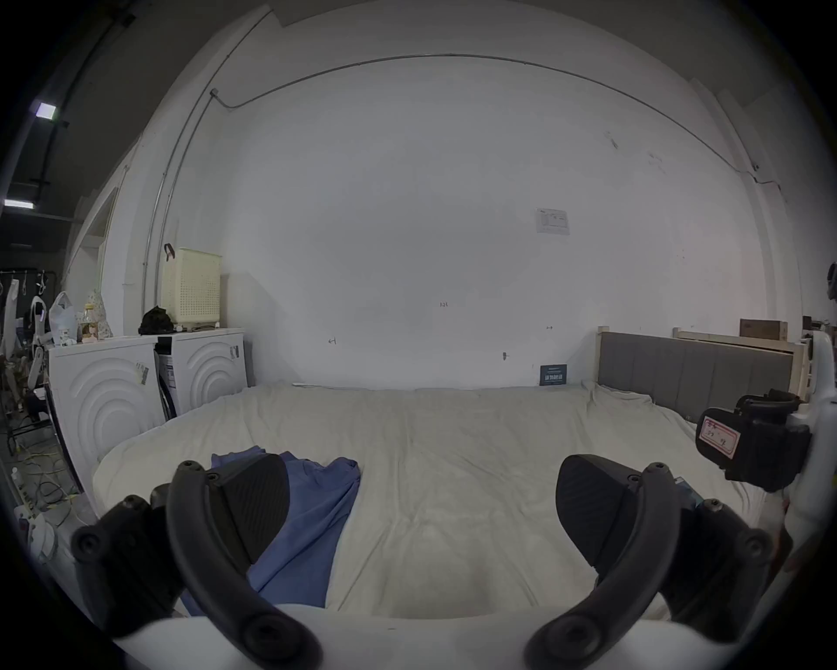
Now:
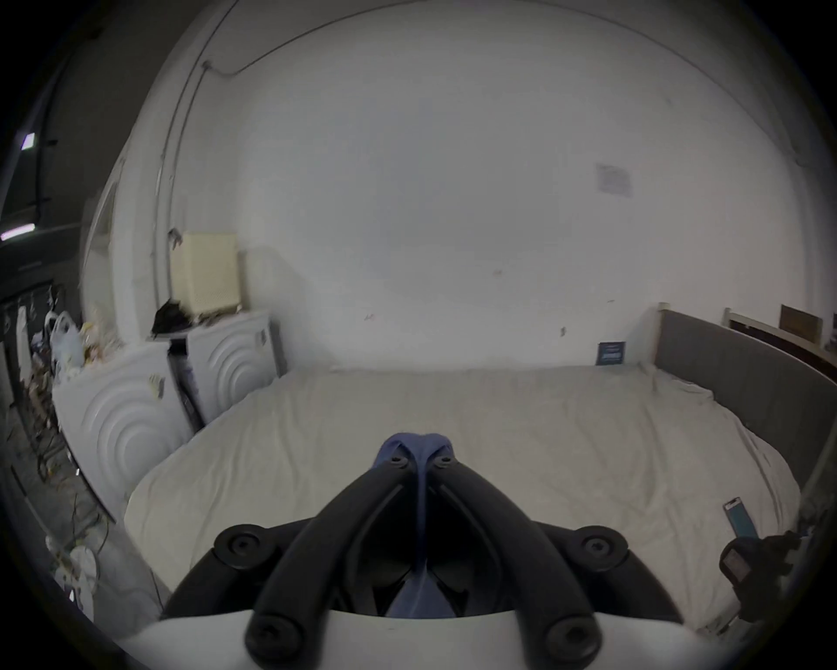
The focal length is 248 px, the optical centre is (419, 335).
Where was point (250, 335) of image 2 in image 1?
[226, 347]
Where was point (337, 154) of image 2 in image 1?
[316, 196]
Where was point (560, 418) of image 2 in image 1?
[491, 421]
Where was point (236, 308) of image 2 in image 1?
[214, 324]
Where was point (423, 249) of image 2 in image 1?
[381, 283]
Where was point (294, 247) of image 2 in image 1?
[272, 274]
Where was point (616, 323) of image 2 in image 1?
[557, 348]
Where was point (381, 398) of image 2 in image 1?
[336, 406]
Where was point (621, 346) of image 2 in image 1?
[563, 368]
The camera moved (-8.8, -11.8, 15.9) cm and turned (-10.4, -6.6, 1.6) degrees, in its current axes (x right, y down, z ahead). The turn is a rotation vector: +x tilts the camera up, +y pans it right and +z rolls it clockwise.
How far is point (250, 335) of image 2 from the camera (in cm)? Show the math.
Match in image 1: (226, 347)
Lens distortion: too large to triangulate
Estimated depth: about 110.9 cm
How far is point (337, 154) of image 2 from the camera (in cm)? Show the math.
Match in image 1: (316, 196)
Lens distortion: too large to triangulate
Estimated depth: about 107.7 cm
